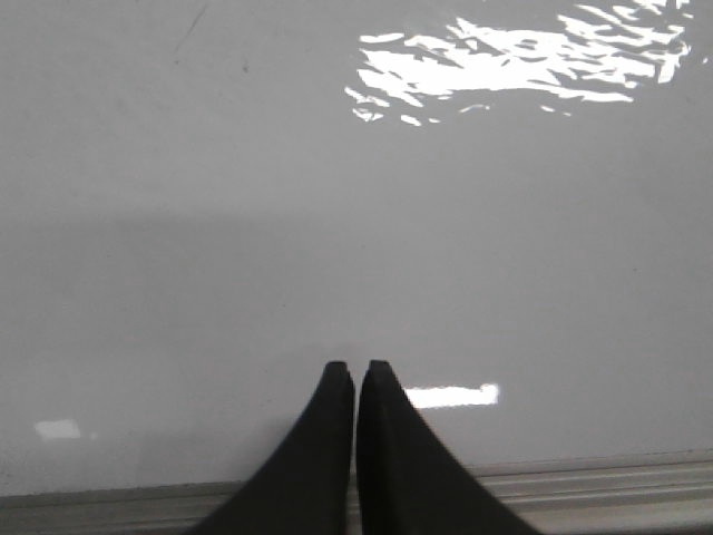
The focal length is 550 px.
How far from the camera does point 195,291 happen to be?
0.478 ft

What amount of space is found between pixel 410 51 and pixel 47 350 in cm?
12.8

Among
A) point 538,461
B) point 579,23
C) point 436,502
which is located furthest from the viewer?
point 579,23

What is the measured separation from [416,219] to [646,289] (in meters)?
0.07

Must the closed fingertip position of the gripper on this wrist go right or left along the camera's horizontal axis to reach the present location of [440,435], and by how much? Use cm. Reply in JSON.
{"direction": "right", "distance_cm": 2.2}

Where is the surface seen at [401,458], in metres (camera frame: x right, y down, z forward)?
(0.006, 0.030, 0.077)

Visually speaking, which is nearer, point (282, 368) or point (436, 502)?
point (436, 502)

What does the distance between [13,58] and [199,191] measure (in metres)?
0.06

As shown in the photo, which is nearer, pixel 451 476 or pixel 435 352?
pixel 451 476

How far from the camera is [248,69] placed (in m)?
0.15

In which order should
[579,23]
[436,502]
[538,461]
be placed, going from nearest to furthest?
[436,502] < [538,461] < [579,23]

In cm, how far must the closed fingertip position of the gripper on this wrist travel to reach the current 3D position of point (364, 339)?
2.8

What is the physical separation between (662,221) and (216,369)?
0.13 meters

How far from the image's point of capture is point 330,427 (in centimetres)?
8.5

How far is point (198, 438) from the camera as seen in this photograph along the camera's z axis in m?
0.14

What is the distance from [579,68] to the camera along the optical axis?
0.16 metres

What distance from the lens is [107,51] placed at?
15.3 cm

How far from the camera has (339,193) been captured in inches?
5.83

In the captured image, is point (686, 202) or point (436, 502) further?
point (686, 202)

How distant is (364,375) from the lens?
10.4cm

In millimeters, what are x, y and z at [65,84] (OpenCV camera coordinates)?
(-80, -44, 152)

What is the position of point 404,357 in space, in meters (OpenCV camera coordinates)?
(0.012, 0.029, 0.143)

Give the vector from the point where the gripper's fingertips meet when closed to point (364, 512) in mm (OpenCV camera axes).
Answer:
(2, 13, -20)

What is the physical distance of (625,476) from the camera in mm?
139

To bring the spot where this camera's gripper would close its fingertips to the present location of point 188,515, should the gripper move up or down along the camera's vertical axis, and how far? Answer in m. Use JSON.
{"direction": "down", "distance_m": 0.033}

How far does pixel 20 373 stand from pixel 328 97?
0.356 feet

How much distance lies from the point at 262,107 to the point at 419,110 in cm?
4.3
